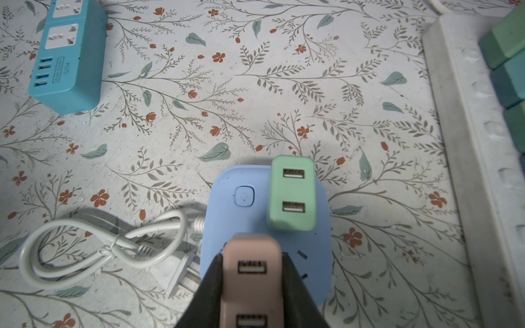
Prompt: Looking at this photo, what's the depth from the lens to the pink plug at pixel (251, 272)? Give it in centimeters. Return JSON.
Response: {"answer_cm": 8.0}

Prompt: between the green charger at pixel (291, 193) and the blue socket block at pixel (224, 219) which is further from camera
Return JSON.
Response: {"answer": "blue socket block"}

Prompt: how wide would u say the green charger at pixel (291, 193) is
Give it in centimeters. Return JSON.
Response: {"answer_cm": 2.6}

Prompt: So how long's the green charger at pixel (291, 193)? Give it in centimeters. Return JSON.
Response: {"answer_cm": 4.0}

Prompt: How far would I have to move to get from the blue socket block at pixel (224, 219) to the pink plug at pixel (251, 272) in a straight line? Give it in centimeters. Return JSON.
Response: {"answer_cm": 6.9}

